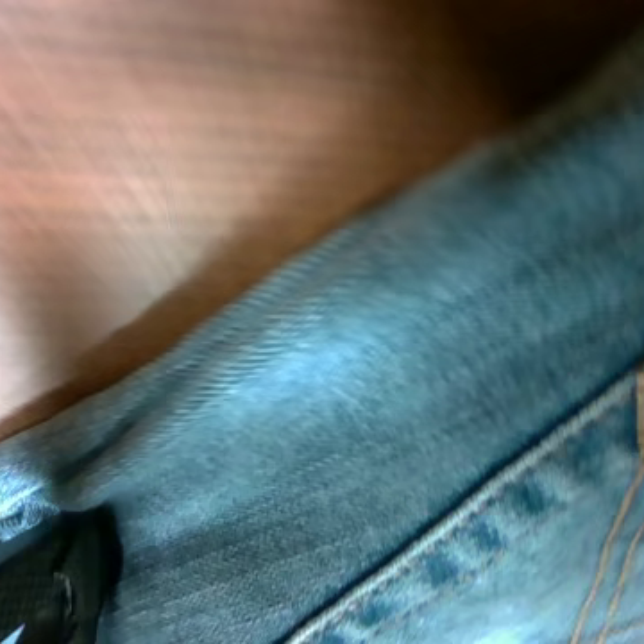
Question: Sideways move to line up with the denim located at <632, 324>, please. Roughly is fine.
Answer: right by 0.04m

